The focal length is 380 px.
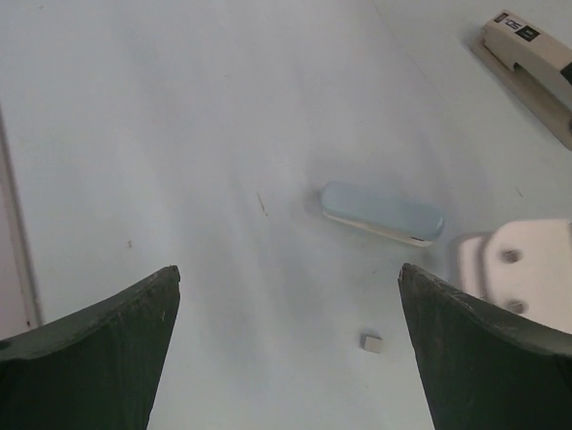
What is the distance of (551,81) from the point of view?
1.083 feet

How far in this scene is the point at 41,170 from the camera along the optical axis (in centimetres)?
41.1

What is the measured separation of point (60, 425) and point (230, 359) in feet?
0.955

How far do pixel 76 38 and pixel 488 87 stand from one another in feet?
1.481

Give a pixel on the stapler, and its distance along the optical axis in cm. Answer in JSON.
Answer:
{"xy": [546, 80], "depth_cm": 33.4}

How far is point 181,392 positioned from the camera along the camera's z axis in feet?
1.151

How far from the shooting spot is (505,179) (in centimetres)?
35.1

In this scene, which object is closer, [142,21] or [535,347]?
[535,347]

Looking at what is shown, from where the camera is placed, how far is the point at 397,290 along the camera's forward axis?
1.132 feet

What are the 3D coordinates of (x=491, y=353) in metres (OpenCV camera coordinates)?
(0.048, 0.032, 0.086)

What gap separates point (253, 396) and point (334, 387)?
0.246 feet

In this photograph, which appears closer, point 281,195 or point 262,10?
point 281,195

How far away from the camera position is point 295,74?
15.73 inches

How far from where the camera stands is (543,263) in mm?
161

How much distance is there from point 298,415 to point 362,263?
0.490 feet

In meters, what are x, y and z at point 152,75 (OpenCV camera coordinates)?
(-0.146, -0.153, 0.419)

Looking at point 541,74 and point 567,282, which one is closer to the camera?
point 567,282

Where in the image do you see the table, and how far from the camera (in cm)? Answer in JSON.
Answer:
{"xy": [174, 133], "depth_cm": 40.3}

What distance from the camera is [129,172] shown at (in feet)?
1.312
